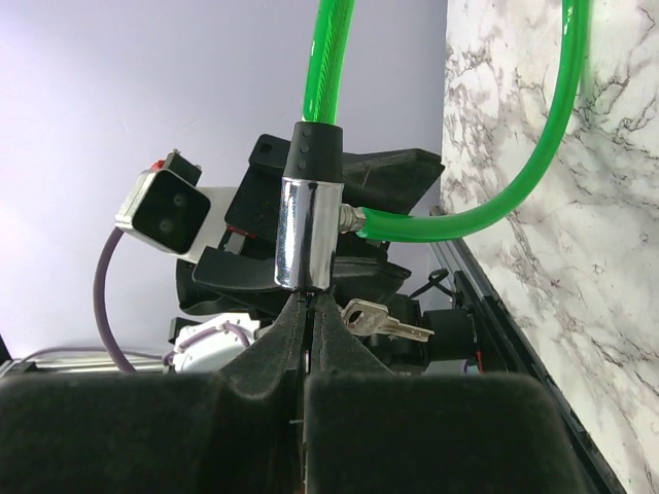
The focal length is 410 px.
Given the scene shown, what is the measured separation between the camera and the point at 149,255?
0.77 m

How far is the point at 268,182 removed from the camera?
0.823 ft

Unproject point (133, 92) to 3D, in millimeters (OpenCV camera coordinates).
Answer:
(-314, -249, 630)

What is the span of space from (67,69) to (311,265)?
684mm

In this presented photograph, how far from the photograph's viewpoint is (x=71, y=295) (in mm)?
806

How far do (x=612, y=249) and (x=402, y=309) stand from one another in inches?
10.37

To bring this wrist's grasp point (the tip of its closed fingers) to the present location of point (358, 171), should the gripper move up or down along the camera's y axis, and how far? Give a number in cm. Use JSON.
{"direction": "up", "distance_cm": 5.8}

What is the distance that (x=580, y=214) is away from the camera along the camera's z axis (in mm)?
267

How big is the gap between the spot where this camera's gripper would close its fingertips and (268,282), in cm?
6.0

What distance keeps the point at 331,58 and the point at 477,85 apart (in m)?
0.37

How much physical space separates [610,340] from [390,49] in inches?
20.23

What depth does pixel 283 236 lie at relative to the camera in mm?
141

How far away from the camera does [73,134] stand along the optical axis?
0.66 m

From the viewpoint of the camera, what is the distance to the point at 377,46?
0.60 m

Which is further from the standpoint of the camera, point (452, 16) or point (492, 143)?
point (452, 16)

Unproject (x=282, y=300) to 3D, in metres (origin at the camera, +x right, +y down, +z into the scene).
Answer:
(-0.028, 0.028, 0.226)

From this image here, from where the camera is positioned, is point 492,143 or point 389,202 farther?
point 492,143

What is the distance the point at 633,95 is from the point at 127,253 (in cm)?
78.5

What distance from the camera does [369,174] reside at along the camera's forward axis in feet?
0.65

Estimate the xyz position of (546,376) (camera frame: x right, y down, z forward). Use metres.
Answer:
(0.177, 0.105, 0.331)

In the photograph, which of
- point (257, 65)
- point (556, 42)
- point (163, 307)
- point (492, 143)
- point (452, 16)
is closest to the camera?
point (556, 42)

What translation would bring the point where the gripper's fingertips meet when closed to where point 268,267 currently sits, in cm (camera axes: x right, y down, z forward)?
(-2.7, -1.1, 5.9)

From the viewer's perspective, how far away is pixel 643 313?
21.5 cm

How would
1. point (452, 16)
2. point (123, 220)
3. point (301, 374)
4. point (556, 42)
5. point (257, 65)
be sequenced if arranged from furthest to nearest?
1. point (257, 65)
2. point (452, 16)
3. point (556, 42)
4. point (123, 220)
5. point (301, 374)

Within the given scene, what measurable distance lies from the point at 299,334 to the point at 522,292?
323 mm

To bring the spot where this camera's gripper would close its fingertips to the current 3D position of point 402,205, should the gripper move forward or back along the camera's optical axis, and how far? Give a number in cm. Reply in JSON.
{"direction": "forward", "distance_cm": 6.1}

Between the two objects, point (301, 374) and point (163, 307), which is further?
point (163, 307)
